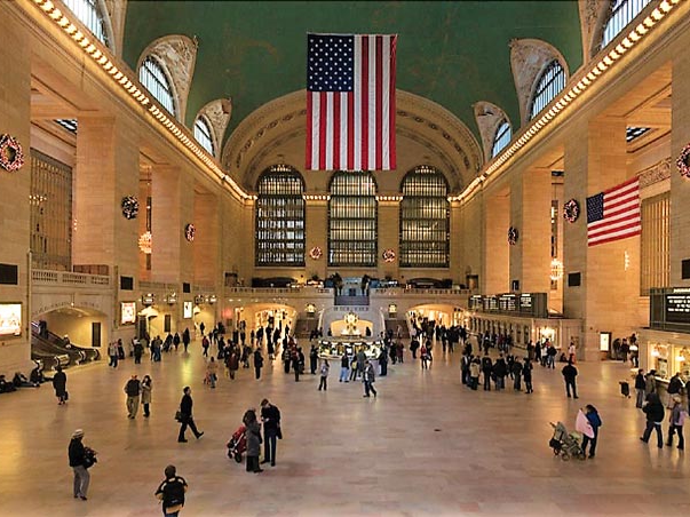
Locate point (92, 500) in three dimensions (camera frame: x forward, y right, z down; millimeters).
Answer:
(8026, -3427, 3282)

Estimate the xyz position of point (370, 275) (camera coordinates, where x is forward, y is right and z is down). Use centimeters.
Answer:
(5544, 239, 156)

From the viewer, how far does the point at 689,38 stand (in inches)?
689

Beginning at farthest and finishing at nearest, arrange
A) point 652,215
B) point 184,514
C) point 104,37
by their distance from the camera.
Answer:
point 652,215, point 104,37, point 184,514

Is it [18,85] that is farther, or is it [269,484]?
[18,85]

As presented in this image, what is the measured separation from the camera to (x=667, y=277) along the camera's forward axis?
31806 mm

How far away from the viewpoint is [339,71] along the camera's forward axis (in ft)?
63.5

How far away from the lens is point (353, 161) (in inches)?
769

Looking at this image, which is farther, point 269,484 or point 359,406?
point 359,406

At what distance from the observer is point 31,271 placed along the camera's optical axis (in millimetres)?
18865

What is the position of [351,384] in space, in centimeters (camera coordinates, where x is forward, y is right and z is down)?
(1831, 22, 393)

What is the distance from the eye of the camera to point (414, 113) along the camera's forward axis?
46494mm

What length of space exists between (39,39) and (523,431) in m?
19.1

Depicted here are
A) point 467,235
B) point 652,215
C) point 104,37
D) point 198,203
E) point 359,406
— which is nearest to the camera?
point 359,406

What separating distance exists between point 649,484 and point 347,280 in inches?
1841

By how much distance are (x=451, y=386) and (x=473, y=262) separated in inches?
1228

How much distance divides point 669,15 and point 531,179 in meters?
16.5

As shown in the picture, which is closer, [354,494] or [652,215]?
[354,494]

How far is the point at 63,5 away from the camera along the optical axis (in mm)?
19968

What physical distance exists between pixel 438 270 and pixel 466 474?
155 ft

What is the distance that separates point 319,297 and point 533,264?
15.9 metres

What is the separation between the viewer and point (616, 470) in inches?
368

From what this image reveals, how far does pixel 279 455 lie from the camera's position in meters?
10.2
